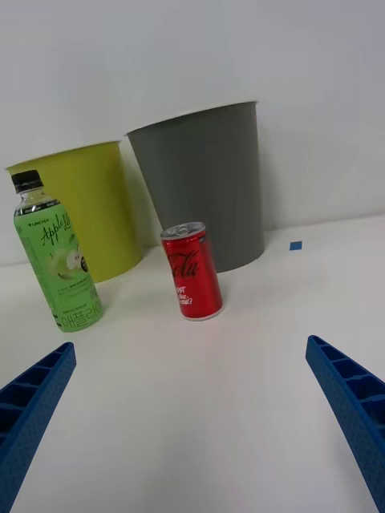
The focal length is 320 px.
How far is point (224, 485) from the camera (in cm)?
18.8
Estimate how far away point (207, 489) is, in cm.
18.8
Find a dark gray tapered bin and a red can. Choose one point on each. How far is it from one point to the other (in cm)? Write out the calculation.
Dark gray tapered bin: at (212, 168), depth ≈ 42.4 cm
Red can: at (196, 280), depth ≈ 34.8 cm
Gap across the image ≈ 14.8 cm
Depth gap = 42.4 - 34.8 = 7.6 cm
Total distance = sqrt(gap across the image^2 + depth gap^2) = sqrt(14.8^2 + 7.6^2) = 16.6 cm
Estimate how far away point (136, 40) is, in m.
0.546
